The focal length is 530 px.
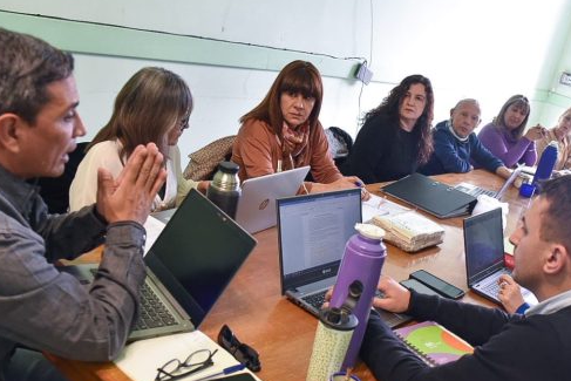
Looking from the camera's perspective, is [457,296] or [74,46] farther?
[74,46]

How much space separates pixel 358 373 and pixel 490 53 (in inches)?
239

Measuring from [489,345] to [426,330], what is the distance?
0.36 meters

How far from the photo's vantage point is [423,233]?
1981mm

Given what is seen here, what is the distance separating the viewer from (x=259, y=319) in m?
1.35

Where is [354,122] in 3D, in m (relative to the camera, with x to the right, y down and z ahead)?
(0.67, -0.64, 5.06)

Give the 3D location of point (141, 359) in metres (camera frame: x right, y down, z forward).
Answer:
(-0.29, 0.35, 1.10)

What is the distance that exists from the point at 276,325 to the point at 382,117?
2.00m

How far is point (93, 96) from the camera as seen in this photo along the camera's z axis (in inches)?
122

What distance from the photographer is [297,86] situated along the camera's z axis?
2.46 m

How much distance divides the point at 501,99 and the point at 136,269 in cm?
679

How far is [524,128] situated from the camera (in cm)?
409

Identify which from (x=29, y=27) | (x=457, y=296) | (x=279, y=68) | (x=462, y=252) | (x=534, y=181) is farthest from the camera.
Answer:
(x=279, y=68)

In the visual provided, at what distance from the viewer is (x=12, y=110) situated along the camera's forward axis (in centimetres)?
101

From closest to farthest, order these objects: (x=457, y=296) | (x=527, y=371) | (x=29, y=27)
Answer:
(x=527, y=371) < (x=457, y=296) < (x=29, y=27)

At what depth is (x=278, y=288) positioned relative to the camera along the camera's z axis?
1514 mm

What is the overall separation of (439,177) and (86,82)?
6.83ft

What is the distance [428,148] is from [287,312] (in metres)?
2.11

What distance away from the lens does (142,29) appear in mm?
3188

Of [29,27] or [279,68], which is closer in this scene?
[29,27]

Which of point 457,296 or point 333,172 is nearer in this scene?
point 457,296

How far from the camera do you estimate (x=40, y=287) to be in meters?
0.95

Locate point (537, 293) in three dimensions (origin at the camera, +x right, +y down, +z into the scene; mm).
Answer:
(594, 242, 1185)
